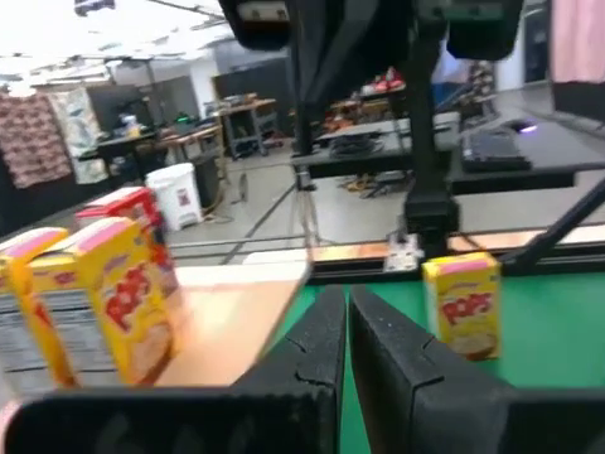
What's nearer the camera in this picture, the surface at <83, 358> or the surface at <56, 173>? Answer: The surface at <83, 358>
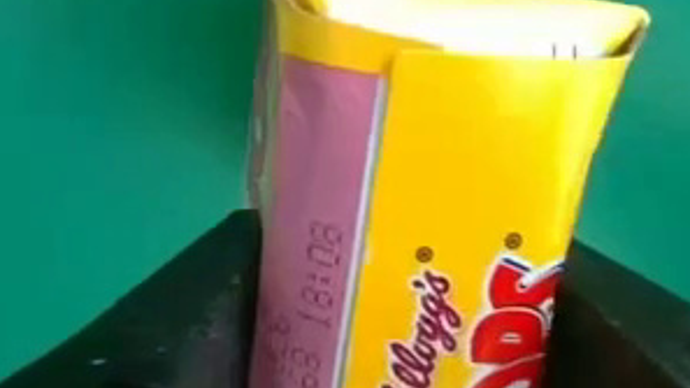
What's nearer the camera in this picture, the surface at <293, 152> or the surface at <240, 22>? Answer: The surface at <293, 152>
